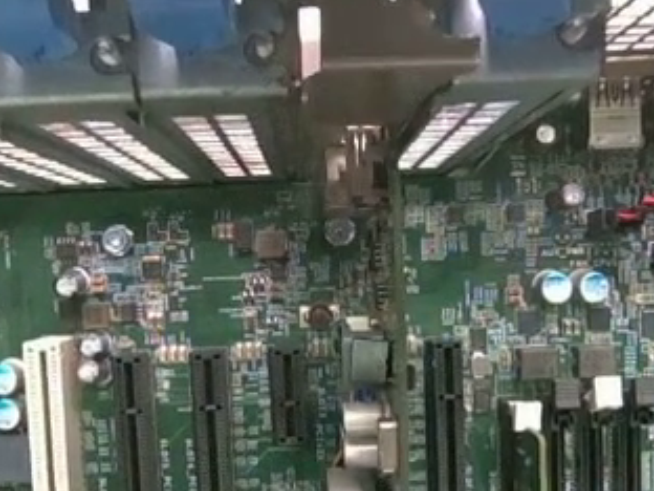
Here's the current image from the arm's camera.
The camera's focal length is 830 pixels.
1. If I'm looking through this camera, how far away is the spot at pixel [227, 181] (centimeters)? Answer in JSON.
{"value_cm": 21.2}
2. Q: distance between the spot at pixel [156, 299] and the spot at pixel [57, 244] (centimeters)? Answer in JSON.
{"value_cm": 3.0}
3. Between the spot at pixel [227, 181] and the spot at pixel [93, 183], what's the distance (centimeters)? Answer in JSON.
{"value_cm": 3.3}
